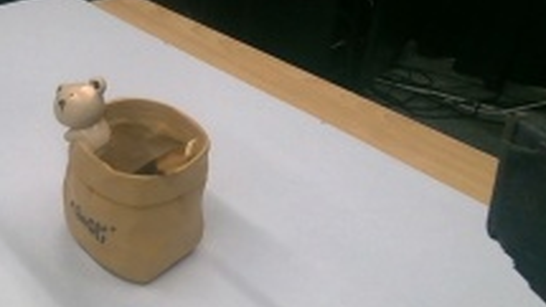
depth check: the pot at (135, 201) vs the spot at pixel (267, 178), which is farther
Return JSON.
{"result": "spot at pixel (267, 178)"}
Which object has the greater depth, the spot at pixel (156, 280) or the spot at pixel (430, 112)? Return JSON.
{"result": "spot at pixel (430, 112)"}
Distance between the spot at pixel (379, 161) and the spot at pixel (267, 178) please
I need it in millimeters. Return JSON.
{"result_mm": 93}
